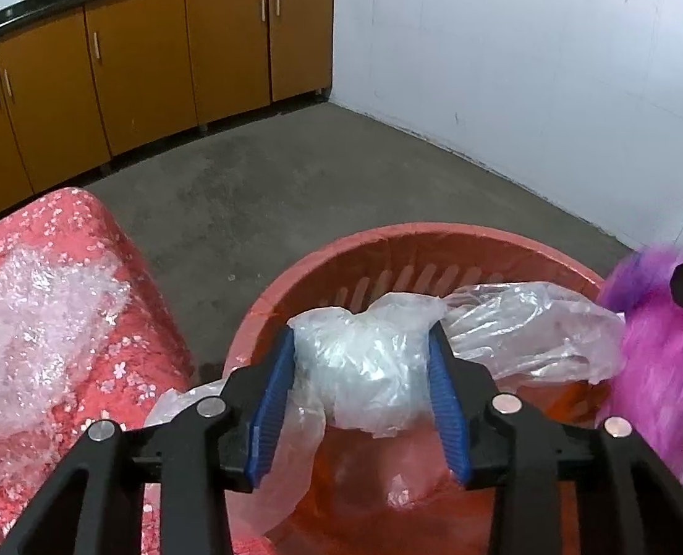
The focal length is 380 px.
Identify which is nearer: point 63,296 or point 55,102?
point 63,296

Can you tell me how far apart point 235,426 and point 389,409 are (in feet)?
0.162

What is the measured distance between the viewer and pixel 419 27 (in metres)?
1.229

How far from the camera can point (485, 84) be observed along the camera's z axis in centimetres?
115.5

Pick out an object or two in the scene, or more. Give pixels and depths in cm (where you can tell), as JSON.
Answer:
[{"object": "red flowered cloth", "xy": [73, 217], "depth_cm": 29.3}, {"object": "magenta bag", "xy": [661, 360]}, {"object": "red plastic basket", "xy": [413, 244], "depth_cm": 28.3}, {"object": "crumpled clear plastic bag", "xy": [368, 360]}]

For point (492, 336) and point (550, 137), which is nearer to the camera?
point (492, 336)

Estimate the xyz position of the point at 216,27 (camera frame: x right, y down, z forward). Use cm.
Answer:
(-53.3, -100.0, 125.0)

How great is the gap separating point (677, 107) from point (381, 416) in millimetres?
1184

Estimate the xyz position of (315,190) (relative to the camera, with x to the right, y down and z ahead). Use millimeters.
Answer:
(-88, -289, 1242)

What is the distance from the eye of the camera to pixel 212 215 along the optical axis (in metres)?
1.140

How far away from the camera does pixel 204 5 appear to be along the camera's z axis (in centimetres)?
115.7

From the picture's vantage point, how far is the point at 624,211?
96.2cm

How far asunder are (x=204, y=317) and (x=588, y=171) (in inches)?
47.43

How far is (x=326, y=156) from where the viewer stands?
1.422m

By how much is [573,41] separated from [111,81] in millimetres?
1620

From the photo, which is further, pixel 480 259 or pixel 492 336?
pixel 480 259

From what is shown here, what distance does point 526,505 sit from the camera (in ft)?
0.159

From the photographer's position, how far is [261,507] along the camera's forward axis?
0.111m
